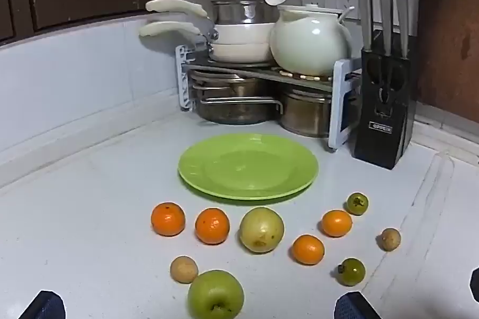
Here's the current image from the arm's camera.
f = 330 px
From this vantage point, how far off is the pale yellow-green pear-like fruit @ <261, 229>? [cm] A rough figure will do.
34 cm
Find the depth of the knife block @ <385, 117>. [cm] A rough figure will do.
48 cm
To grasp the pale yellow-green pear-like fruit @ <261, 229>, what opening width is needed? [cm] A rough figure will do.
5 cm
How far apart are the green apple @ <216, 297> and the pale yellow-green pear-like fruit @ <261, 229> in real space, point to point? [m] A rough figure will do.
0.10 m
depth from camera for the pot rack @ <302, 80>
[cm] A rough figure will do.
53 cm
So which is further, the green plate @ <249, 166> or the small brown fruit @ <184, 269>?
The green plate
